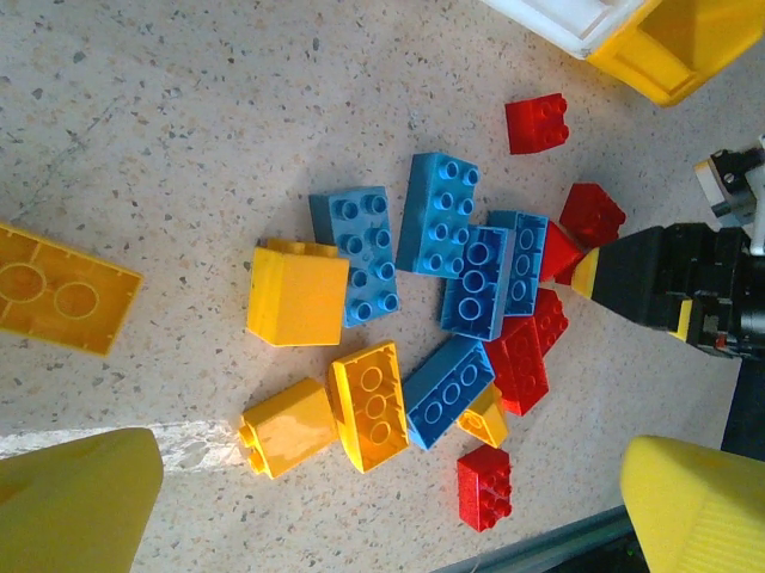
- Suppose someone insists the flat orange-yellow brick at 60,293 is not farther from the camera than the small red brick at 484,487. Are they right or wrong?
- right
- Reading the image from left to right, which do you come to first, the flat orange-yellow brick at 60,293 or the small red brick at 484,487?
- the flat orange-yellow brick
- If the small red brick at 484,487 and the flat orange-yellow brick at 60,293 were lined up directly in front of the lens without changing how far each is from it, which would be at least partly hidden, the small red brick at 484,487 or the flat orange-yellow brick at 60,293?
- the small red brick
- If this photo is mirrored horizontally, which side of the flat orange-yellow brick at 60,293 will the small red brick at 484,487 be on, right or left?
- left
